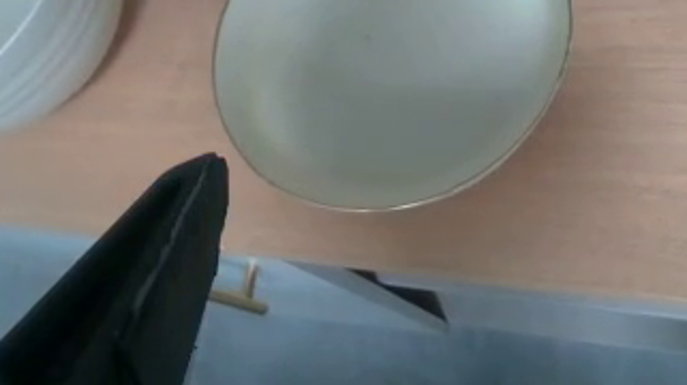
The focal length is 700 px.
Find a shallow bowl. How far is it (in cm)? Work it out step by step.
Location: (390, 43)
Edges: (215, 44), (570, 44)
Apparent size = 570 - 215 = 355 px
Actual size ≈ 14.3 cm
Depth = focal length * actual size / apparent size = 700 * 14.3 / 355 = 28.2 cm
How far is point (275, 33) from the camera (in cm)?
30.1
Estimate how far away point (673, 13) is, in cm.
27.1
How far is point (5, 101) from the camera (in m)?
0.266
